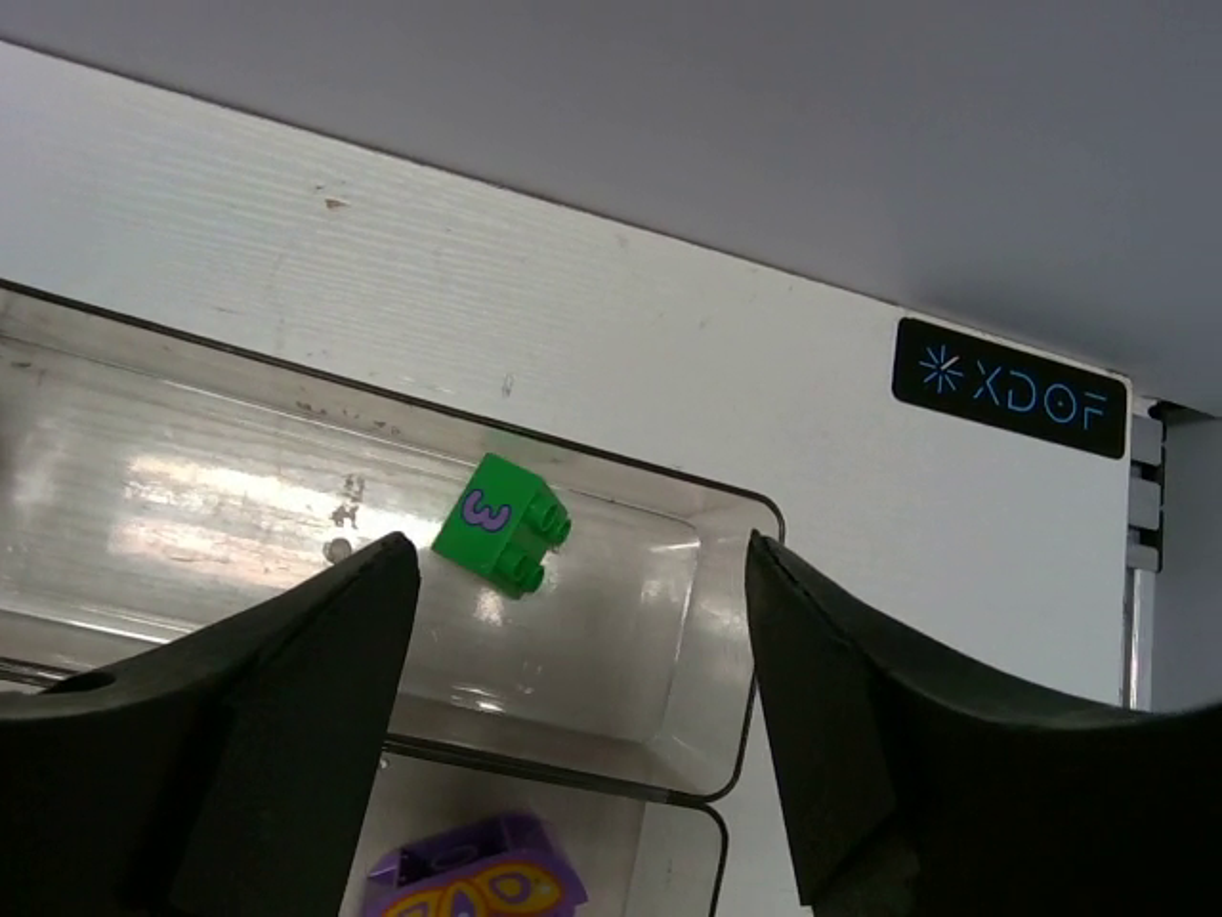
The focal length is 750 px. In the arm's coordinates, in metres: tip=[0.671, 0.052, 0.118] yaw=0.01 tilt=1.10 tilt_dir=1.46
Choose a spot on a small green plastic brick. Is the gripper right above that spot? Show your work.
Small green plastic brick: at (506, 520)
Spot straight below the gripper: (527, 575)
Gap right in the picture ≈ -0.009 m
Gap up in the picture ≈ 0.015 m
Picture right, in the arm's axes = (cos(yaw), sin(yaw)) = (cos(0.01), sin(0.01)) = (1.000, 0.010)
Picture up, in the arm's axes = (-sin(yaw), cos(yaw)) = (-0.010, 1.000)
Move = gap right * picture right + gap up * picture up = -0.009 * (1.000, 0.010) + 0.015 * (-0.010, 1.000) = (-0.009, 0.015) m
Goal = tip + move = (0.671, 0.052) + (-0.009, 0.015) = (0.662, 0.067) m
Distance to move = sqrt((-0.009)^2 + 0.015^2) = 0.017 m
Lined up (within 0.02 m)? 0.017 < 0.02, so yes
